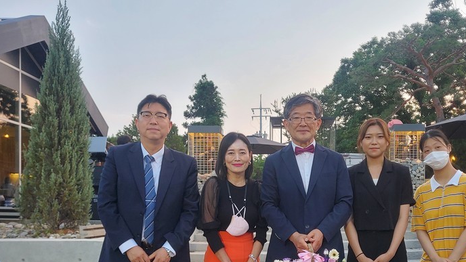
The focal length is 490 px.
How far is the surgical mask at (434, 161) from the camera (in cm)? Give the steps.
Edge pixels: (423, 161), (449, 161)
Actual size ≈ 14.8 cm
Apparent size = 449 - 423 = 26 px
Depth = focal length × actual size / apparent size = 490 × 14.8 / 26 = 278.9 cm
